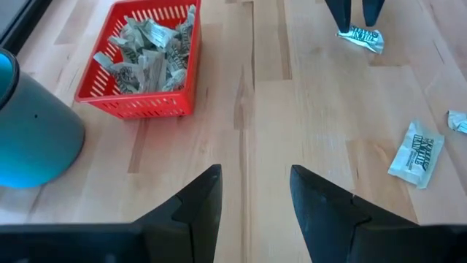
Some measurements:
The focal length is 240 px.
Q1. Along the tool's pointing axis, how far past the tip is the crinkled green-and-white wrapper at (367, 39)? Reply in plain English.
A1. The fingertips would come level with the crinkled green-and-white wrapper at (367, 39) after a forward move of 20.2 cm.

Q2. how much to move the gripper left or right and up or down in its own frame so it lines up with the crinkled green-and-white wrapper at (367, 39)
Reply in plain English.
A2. The sideways and vertical offset from the gripper's axis to the crinkled green-and-white wrapper at (367, 39) is 14.5 cm to the right and 6.6 cm up.

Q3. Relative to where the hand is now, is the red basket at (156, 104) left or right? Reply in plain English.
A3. In this image, the red basket at (156, 104) sits on the gripper's left.

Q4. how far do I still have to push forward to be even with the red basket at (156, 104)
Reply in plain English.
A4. Along the tool axis, the red basket at (156, 104) sits beyond the tool tip by 12.9 cm.

